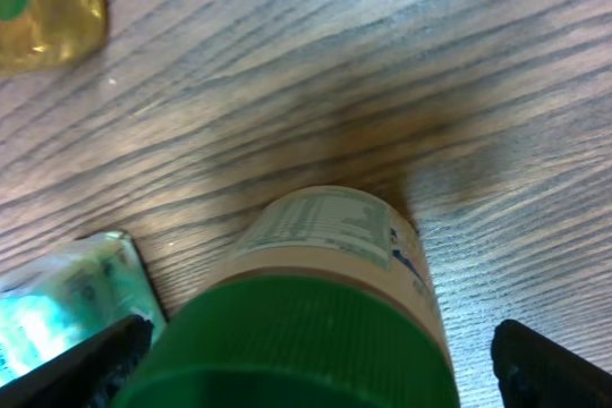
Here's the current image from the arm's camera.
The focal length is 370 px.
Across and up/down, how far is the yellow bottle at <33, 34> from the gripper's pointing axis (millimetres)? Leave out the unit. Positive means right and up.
[-80, 71]
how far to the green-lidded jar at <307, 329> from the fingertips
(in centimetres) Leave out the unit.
4
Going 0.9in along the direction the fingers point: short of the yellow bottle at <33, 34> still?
Yes.
